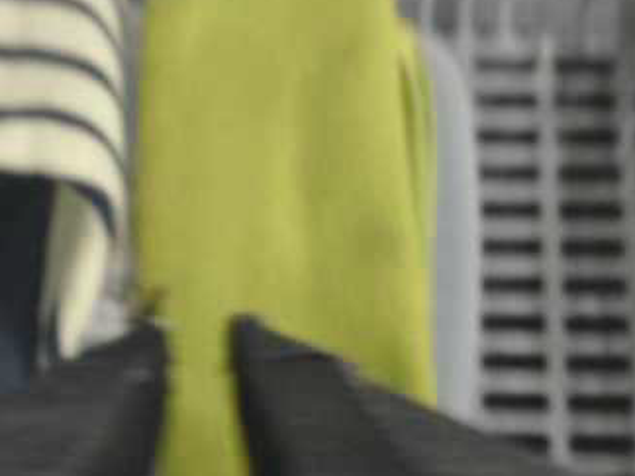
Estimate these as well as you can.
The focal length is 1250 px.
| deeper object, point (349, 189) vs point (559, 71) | point (559, 71) |
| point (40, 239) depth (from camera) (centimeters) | 33.0 |
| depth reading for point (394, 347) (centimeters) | 31.3 |
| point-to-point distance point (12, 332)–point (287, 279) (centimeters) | 7.3 |
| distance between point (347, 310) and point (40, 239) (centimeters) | 8.5 |
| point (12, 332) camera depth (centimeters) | 32.0 |
